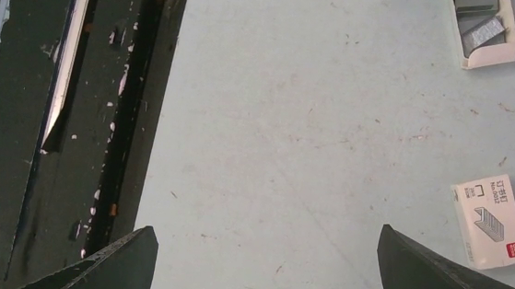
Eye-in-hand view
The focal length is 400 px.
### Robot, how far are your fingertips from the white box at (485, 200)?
Approximately 0.161 m.

